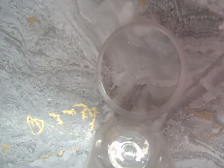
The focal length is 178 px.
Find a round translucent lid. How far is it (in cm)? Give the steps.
Location: (139, 69)
Endpoints: (97, 78), (186, 64)
Span in pixels = sqrt((186 - 97)^2 + (78 - 64)^2) = 90 px
True span: about 7.1 cm
Depth = focal length * true span / span in pixels = 178 * 7.1 / 90 = 14.0 cm
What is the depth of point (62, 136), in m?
0.151
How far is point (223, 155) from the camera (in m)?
0.163
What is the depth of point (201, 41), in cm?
13.5
